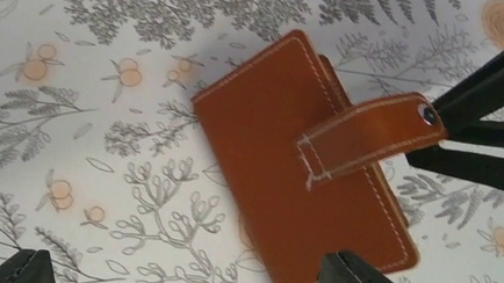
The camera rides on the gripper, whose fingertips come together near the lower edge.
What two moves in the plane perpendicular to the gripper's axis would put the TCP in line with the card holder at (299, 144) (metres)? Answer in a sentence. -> The in-plane displacement from the gripper axis to the card holder at (299, 144) amounts to 0.049m to the right and 0.041m down.
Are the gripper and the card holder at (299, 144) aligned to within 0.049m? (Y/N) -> N.
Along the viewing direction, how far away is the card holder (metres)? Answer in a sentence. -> The estimated depth of the card holder from the camera is 0.220m.
